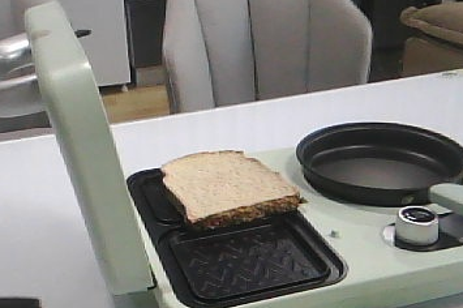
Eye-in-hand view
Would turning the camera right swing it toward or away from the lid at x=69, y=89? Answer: away from
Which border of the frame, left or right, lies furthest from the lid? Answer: right
